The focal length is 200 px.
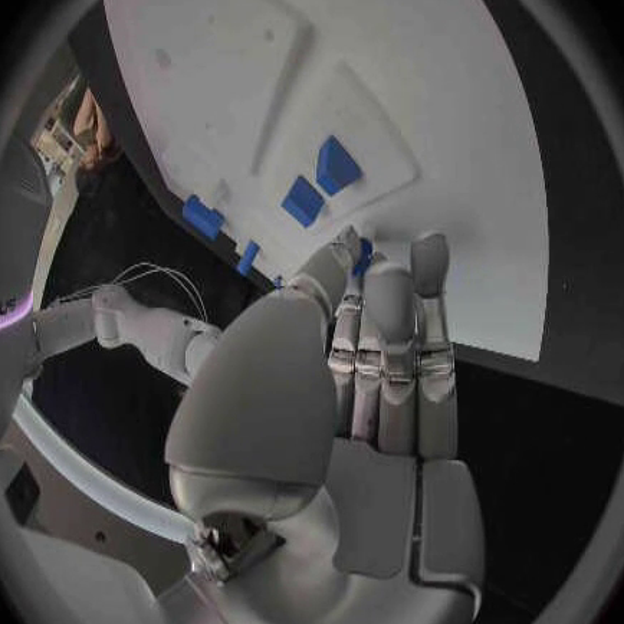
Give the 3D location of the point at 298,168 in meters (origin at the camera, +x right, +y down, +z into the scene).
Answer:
(-0.008, -0.069, 0.106)

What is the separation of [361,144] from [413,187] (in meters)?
0.031

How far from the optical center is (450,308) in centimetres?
13.4

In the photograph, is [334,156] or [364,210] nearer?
[334,156]

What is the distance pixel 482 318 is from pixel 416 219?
8.8cm

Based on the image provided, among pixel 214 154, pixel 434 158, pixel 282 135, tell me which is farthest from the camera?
pixel 214 154

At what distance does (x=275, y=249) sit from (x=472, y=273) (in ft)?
0.694

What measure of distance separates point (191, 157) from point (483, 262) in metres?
0.235

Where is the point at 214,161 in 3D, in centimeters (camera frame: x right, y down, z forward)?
(-8.4, -10.6, 14.0)

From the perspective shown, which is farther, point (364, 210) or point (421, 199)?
point (364, 210)

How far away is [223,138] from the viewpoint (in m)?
0.111

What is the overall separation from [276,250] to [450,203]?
0.205 metres

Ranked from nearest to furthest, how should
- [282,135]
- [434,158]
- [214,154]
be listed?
[434,158] → [282,135] → [214,154]

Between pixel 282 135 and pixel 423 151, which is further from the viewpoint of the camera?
pixel 282 135

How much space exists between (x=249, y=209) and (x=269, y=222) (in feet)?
0.089

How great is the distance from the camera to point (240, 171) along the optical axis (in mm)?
140

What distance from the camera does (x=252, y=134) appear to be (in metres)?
0.099

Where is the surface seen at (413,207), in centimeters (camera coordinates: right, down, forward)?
(5.3, -4.4, 9.0)

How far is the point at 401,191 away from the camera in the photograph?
0.285 ft

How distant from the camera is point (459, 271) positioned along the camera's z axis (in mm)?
101

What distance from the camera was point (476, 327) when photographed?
129mm

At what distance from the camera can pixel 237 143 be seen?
11.1 centimetres

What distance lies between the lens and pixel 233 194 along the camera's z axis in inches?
7.33
